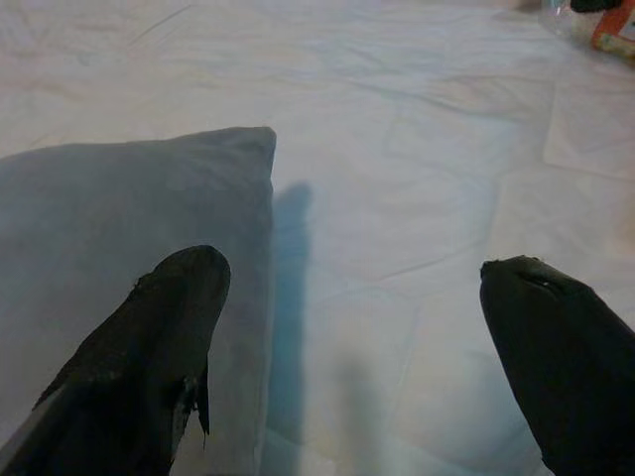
Give me the range from the camera to the surface at column 211, row 71. Report lengths in millimeters.
That's 449 millimetres.

How far does the surface at column 208, row 19 lie from the point of view of this shot? Report lengths in millimeters.
Maybe 509 millimetres.

The surface at column 351, row 231 and the surface at column 534, row 292: which one is nearer to the camera?
The surface at column 534, row 292 is closest.

Tell me which of the surface at column 129, row 300 and the surface at column 336, row 85 is more distant from the lens.
The farther one is the surface at column 336, row 85.

Estimate the true distance between the surface at column 561, row 66 and the surface at column 208, row 19. Report lengths in millimeters.
Close to 406 millimetres.

How much distance separates the camera from the surface at column 561, row 66? Report lengths in millimeters.
Maybe 346 millimetres.

